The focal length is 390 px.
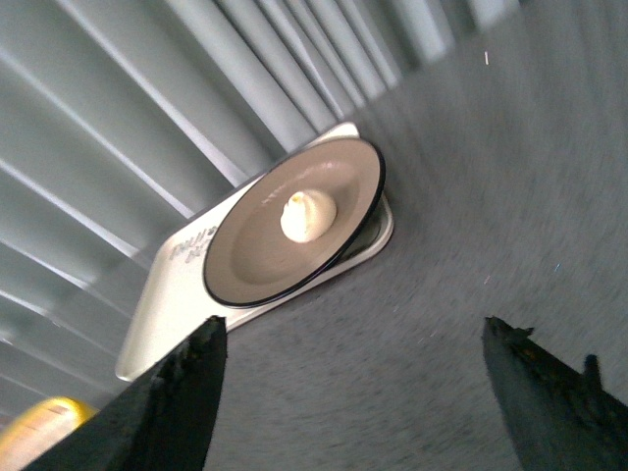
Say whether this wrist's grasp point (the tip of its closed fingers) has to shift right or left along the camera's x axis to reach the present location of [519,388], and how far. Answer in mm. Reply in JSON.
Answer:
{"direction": "right", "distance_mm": 36}

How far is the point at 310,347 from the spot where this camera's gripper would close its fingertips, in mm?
250

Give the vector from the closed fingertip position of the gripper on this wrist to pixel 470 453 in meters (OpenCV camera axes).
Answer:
(0.080, 0.097, 0.116)

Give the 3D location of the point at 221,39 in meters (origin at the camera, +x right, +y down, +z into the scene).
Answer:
(-0.122, -0.263, 0.508)

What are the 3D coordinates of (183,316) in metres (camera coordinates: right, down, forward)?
(-0.170, 0.099, 0.506)

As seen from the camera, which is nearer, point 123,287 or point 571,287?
point 571,287

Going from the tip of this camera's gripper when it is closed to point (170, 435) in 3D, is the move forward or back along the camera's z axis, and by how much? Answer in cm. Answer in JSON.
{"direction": "back", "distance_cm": 2.7}

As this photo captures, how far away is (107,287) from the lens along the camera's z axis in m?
0.752

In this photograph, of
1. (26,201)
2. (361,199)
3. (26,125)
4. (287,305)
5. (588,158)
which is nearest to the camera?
(588,158)

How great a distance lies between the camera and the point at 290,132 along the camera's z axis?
602 millimetres

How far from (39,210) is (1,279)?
18.8 centimetres

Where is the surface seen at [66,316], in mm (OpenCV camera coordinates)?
(-508, 156, 793)

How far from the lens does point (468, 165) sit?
368mm

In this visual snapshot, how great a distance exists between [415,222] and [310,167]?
0.562 ft

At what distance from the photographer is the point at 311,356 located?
0.333m

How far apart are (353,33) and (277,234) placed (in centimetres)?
29.3

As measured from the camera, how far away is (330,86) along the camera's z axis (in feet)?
1.842

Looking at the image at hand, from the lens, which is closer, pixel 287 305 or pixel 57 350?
pixel 287 305

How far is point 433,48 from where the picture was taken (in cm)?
55.2

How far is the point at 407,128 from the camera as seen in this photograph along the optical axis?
0.472 meters

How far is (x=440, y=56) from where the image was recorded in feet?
1.762

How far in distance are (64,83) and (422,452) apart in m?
0.623

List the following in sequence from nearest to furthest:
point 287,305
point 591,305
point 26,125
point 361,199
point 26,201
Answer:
point 591,305
point 361,199
point 287,305
point 26,125
point 26,201

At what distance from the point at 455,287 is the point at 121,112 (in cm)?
55.0

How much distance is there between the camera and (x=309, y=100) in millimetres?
572

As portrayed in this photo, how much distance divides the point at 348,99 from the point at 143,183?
37.4 cm
